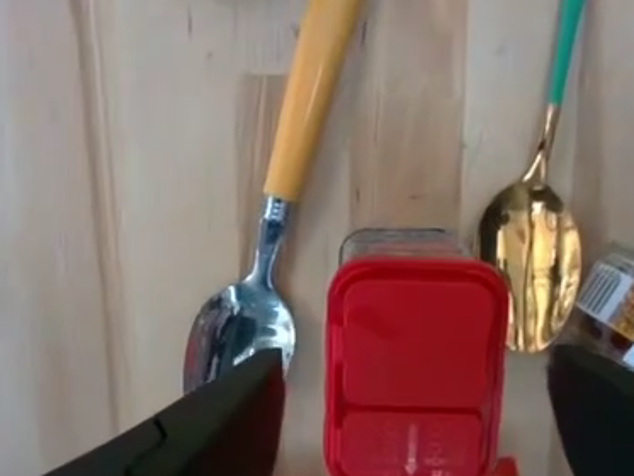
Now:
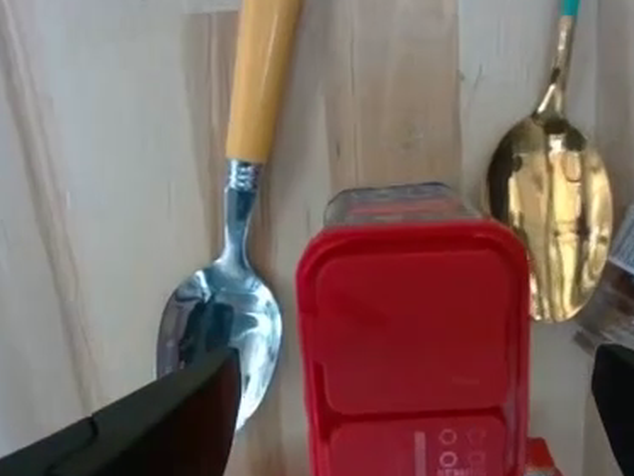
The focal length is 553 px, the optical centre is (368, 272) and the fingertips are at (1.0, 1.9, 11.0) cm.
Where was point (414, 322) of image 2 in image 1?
[417, 335]
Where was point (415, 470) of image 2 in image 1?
[407, 455]
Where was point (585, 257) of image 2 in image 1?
[556, 299]
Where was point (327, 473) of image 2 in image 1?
[337, 453]
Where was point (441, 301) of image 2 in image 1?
[439, 320]
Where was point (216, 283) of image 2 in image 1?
[246, 298]
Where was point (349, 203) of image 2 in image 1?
[364, 239]
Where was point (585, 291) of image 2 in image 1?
[555, 329]
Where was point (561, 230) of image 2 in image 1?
[537, 275]
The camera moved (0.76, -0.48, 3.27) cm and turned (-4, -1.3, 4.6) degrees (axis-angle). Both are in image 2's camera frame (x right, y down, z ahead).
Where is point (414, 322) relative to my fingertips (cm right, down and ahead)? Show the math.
Same point in image 1: (417, 335)
Lens distortion: small
Without the rotation = (417, 335) rotated by (4, 1.3, -4.6) degrees = (433, 292)
Shift in y = 292 - 322 = -30 px
Pixels from centre = 292 - 272 = 20 px
Depth = (focal length * move down - pixels from centre * move ahead) / shift = (553 * (-0.48) - 20 * 3.27) / (-30) = (-265.44 - 65.4) / (-30) = -330.84 / (-30) = 11.0 cm
Right of the camera = (x - centre x) * depth / focal length = (414 - 368) * 11.0 / 553 = 0.9 cm
Down from the camera = (y - centre y) * depth / focal length = (322 - 272) * 11.0 / 553 = 1.0 cm
Offset = (right, down, depth) - fingertips = (0.9, 1.0, 11.0) - (1.0, 1.9, 11.0) = (-0.1, -0.9, 0.0) cm
Between the fingers? yes
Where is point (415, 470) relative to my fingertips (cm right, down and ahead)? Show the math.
Same point in image 1: (407, 455)
Lens distortion: small
Without the rotation = (407, 455) rotated by (4, 1.3, -4.6) degrees = (431, 409)
Shift in y = 409 - 470 = -61 px
Pixels from centre = 409 - 272 = 137 px
Depth = (focal length * move down - pixels from centre * move ahead) / shift = (553 * (-0.48) - 137 * 3.27) / (-61) = (-265.44 - 447.99) / (-61) = -713.43 / (-61) = 11.7 cm
Right of the camera = (x - centre x) * depth / focal length = (415 - 368) * 11.7 / 553 = 1.0 cm
Down from the camera = (y - centre y) * depth / focal length = (470 - 272) * 11.7 / 553 = 4.2 cm
Offset = (right, down, depth) - fingertips = (1.0, 4.2, 11.7) - (1.0, 1.9, 11.0) = (0.0, 2.3, 0.7) cm
Between the fingers? no
